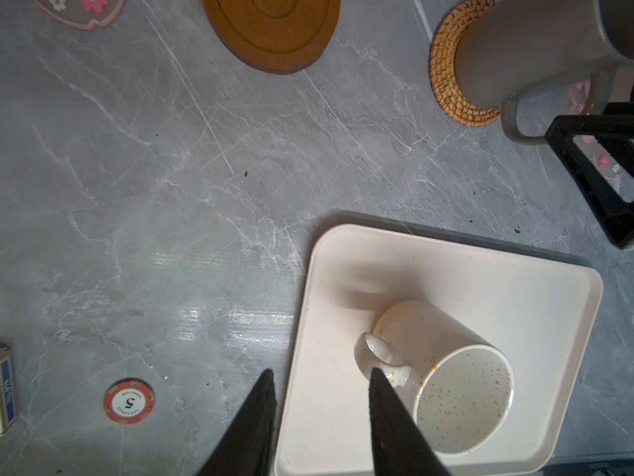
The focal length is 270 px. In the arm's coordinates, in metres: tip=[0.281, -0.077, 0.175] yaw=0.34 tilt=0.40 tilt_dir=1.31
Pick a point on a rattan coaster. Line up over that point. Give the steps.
Rattan coaster: pixel (446, 78)
Where the gripper would land: (278, 263)
Offset right in the picture ≈ 0.163 m
Offset up in the picture ≈ 0.163 m
Picture right, in the arm's axes = (cos(yaw), sin(yaw)) = (cos(0.34), sin(0.34)) = (0.943, 0.333)
Picture up, in the arm's axes = (-sin(yaw), cos(yaw)) = (-0.333, 0.943)
Move = offset right · picture right + offset up · picture up = 0.163 · (0.943, 0.333) + 0.163 · (-0.333, 0.943) = (0.099, 0.208) m
New position = tip + move = (0.281, -0.077) + (0.099, 0.208) = (0.380, 0.131) m
Distance to move = √(0.099² + 0.208²) = 0.230 m
Lined up before the move (within 0.02 m)? 0.230 ≥ 0.02, so no
